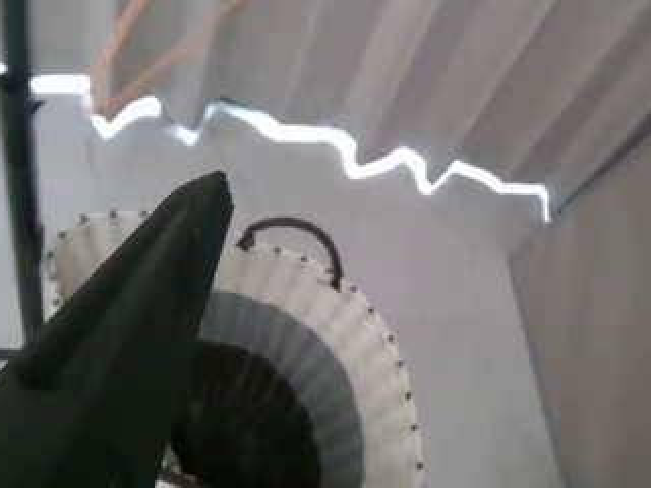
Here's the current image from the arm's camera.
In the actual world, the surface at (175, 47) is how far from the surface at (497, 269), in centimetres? 89.9 centimetres
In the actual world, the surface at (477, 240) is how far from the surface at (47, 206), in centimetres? 96.3 centimetres
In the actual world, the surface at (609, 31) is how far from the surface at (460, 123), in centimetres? 40.9 centimetres
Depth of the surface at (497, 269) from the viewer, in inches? 63.4 inches
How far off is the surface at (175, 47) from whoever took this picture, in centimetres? 138.1 centimetres
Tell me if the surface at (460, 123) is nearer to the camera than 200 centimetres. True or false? true
